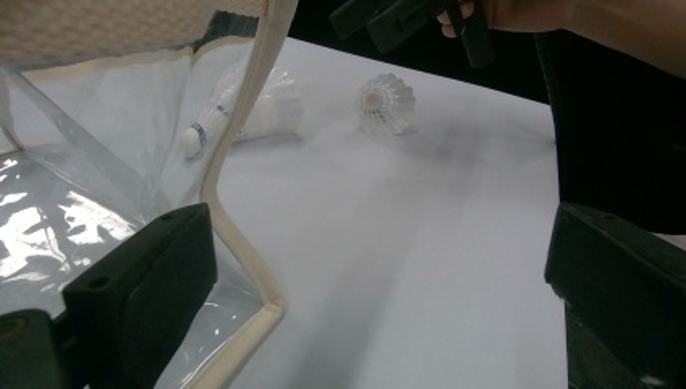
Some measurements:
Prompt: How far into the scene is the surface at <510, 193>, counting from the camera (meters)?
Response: 0.307 m

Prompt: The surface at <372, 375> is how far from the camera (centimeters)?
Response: 16.0 cm

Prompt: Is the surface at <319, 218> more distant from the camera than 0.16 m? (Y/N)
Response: Y

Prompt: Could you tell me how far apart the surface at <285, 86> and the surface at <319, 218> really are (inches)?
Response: 5.3 in

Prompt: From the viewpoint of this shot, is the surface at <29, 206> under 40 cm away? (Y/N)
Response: Y

